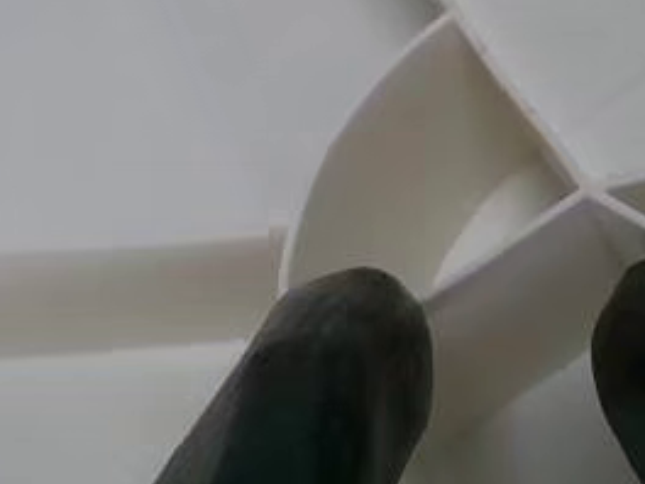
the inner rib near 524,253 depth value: 4in
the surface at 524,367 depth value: 4in
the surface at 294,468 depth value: 3in
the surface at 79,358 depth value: 6in
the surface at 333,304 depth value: 3in
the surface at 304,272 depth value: 5in
